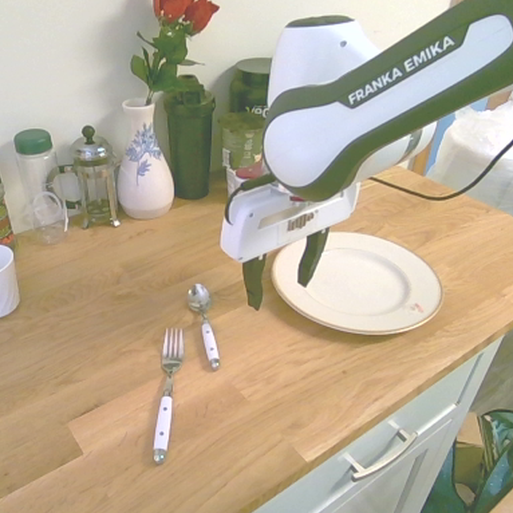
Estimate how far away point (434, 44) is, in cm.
34.4
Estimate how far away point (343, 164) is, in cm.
41.9
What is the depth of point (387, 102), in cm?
37.7
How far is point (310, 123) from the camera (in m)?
0.421
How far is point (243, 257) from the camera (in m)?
0.612
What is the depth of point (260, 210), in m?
0.587
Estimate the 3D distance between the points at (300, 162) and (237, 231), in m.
0.161
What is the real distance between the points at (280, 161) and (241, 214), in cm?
13.3
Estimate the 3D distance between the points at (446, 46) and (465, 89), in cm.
3.0
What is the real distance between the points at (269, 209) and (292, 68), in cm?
15.1
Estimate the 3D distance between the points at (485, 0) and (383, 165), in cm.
16.3
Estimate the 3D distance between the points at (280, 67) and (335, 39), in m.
0.058
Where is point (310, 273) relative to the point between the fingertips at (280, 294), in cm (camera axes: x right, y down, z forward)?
3.9, -2.8, -0.5
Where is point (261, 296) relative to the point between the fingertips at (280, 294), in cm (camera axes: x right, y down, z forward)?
-3.1, 0.2, -4.0
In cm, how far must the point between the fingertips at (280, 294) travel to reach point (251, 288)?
6.1
